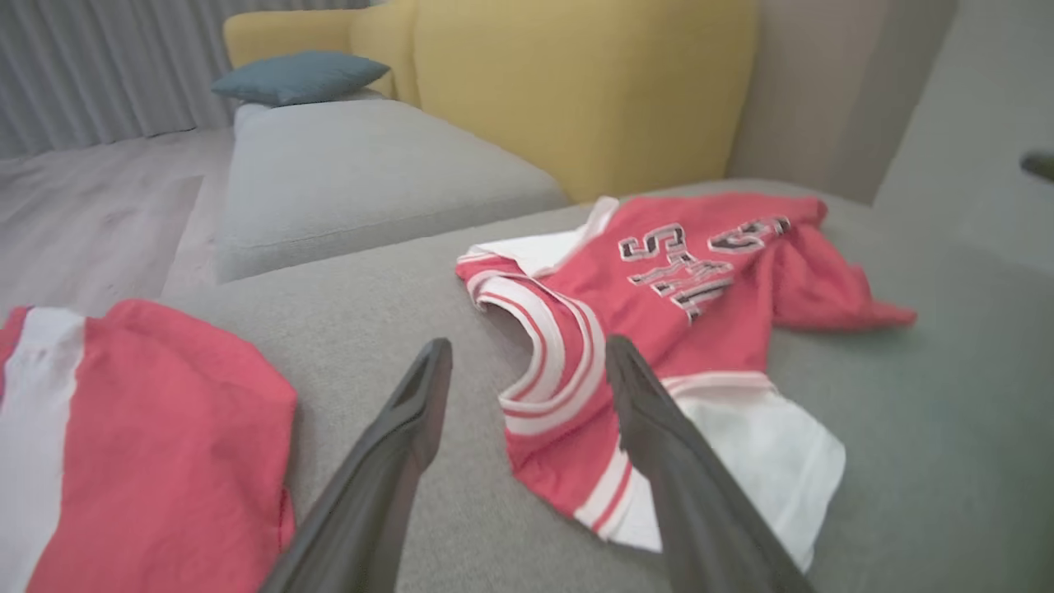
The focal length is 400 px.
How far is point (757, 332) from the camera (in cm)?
26.2
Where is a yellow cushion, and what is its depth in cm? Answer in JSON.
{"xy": [594, 83], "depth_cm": 64.3}
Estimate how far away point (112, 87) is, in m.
2.467
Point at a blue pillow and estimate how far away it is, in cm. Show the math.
Position in the image: (309, 77)
Edge pixels: (211, 87), (389, 68)
Span in pixels = sqrt((389 - 211)^2 + (87 - 68)^2) = 179 px
Real span: about 65.7 cm
Depth = focal length * real span / span in pixels = 400 * 65.7 / 179 = 146.8 cm
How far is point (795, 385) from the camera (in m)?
0.254
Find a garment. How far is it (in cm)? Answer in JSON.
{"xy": [682, 273], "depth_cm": 29.4}
